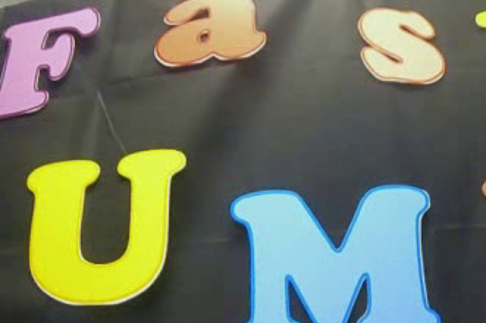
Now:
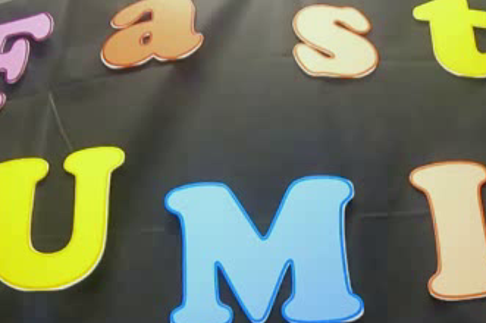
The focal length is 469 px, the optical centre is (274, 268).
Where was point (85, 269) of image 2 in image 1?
[144, 282]
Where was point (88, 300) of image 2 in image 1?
[145, 315]
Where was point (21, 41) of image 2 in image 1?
[65, 37]
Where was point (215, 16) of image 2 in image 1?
[275, 16]
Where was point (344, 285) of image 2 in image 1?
[421, 300]
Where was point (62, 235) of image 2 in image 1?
[117, 244]
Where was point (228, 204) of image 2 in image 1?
[299, 214]
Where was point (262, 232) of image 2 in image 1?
[335, 244]
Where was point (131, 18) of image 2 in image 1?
[186, 15]
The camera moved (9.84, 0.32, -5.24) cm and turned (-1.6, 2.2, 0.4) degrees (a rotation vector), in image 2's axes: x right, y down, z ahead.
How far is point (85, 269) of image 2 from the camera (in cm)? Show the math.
In image 1: (144, 282)
Lens distortion: too large to triangulate
Depth ≈ 83.0 cm
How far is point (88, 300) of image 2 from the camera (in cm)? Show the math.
In image 1: (145, 315)
Lens distortion: too large to triangulate
Depth ≈ 82.6 cm
